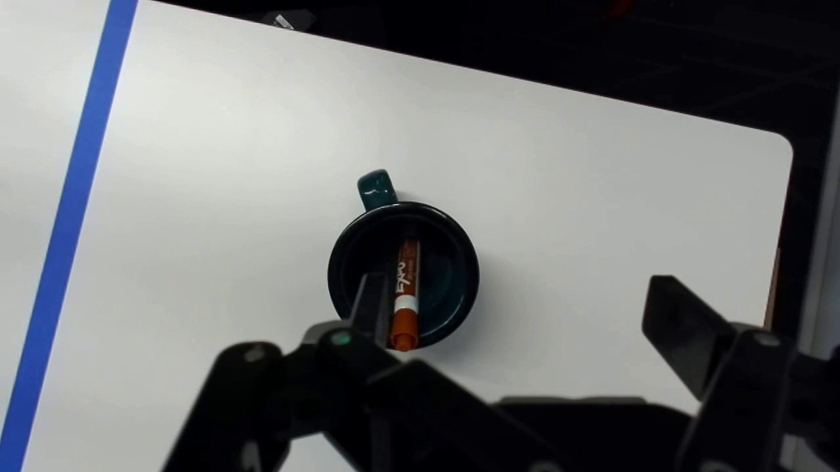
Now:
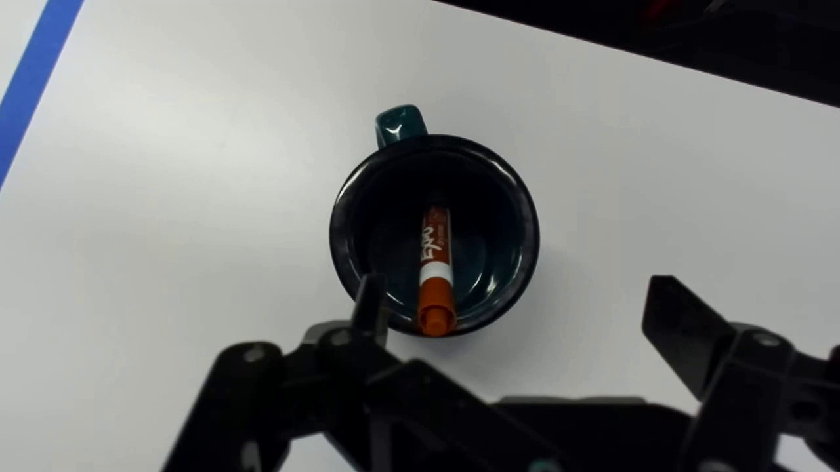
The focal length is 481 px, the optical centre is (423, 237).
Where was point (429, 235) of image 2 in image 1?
[402, 269]
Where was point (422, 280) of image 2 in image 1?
[396, 310]
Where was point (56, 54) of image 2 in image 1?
[105, 119]
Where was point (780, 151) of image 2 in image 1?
[697, 172]
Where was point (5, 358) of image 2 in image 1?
[101, 358]
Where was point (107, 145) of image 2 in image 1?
[155, 193]
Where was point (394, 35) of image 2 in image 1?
[375, 88]
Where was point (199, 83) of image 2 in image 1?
[220, 138]
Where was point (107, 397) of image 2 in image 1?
[177, 383]
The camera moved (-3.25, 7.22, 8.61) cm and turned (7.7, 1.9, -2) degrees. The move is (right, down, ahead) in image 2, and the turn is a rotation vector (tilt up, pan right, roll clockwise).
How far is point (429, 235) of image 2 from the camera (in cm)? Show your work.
Match in image 1: (402, 269)
Lens distortion: small
Corrected for the turn = (402, 269) rotated by (-7.7, -1.9, 2) degrees = (383, 334)
Parallax in y = 334 − 235 = 99 px
Pixels from centre = 334 − 237 = 97 px
Depth = (focal length × move down − pixels from centre × move ahead) / parallax = (481 × 7.22 − 97 × 8.61) / 99 = (3472.82 − 835.17) / 99 = 2637.65 / 99 = 26.6 cm
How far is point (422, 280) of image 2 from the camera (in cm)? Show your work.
Match in image 1: (396, 310)
Lens distortion: small
Corrected for the turn = (396, 310) rotated by (-7.7, -1.9, 2) degrees = (375, 377)
Parallax in y = 377 − 280 = 97 px
Pixels from centre = 377 − 237 = 140 px
Depth = (focal length × move down − pixels from centre × move ahead) / parallax = (481 × 7.22 − 140 × 8.61) / 97 = (3472.82 − 1205.4) / 97 = 2267.42 / 97 = 23.4 cm
